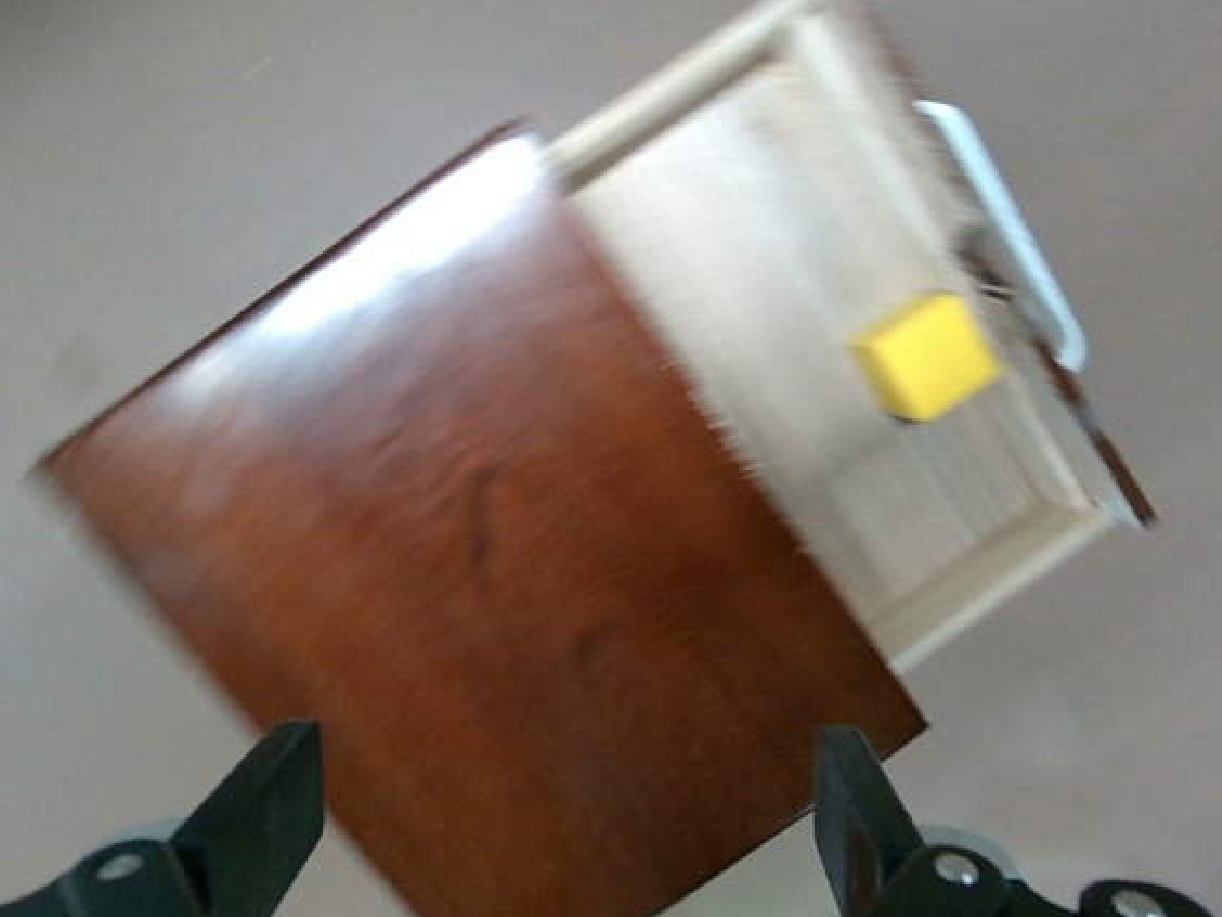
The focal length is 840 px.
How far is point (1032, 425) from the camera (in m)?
0.46
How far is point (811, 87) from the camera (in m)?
0.44
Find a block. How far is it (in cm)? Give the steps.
Pixel: (928, 354)
Edges: (874, 389), (978, 327)
Size in pixels = √((978 - 874)² + (389 - 327)²) = 121 px
True size ≈ 6.2 cm
Distance from the camera = focal length · true size / size in pixels = 840 · 6.2 / 121 = 43.0 cm
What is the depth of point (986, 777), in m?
0.64
